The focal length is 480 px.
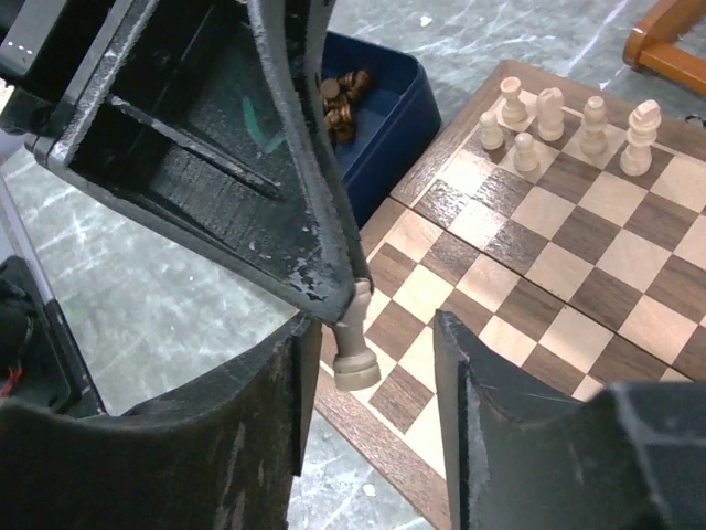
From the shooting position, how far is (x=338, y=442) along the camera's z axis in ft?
1.04

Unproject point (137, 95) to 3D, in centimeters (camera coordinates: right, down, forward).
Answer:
(-5.6, -4.4, 12.9)

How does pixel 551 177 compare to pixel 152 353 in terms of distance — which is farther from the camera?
pixel 152 353

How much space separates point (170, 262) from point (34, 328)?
0.14m

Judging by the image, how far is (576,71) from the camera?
357 millimetres

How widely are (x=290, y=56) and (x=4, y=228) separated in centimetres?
55.8

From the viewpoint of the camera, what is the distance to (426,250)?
1.048ft

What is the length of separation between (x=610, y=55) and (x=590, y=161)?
11.8 cm

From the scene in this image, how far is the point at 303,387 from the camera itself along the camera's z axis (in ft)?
0.42

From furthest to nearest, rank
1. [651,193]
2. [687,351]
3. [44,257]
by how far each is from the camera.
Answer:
[44,257], [651,193], [687,351]

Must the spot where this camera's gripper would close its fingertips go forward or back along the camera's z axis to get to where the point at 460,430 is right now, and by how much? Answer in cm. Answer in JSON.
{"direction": "back", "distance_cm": 5.3}

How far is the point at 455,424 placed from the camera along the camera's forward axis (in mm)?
104

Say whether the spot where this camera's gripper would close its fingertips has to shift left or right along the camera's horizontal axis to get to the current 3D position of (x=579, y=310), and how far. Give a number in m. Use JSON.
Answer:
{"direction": "right", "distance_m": 0.123}

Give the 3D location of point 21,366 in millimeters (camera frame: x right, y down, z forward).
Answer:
(-289, 89, 444)

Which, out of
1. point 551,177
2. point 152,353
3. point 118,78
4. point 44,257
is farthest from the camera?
point 44,257

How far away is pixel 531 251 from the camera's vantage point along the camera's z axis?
0.29m

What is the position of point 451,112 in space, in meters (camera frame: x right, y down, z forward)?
(0.082, -0.126, 0.388)

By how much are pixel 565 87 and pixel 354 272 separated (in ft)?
0.90

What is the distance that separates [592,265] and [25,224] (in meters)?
0.57

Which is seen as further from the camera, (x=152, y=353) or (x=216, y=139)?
(x=152, y=353)

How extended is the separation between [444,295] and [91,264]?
1.180 ft

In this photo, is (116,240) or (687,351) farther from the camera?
(116,240)

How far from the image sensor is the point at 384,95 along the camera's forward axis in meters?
0.42

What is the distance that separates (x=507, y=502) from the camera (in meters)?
0.06

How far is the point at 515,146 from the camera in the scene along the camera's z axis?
0.30 meters

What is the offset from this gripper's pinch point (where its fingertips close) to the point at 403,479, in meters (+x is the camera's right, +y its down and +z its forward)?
(0.021, 0.104, 0.121)

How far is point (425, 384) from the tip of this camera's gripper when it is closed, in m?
0.15
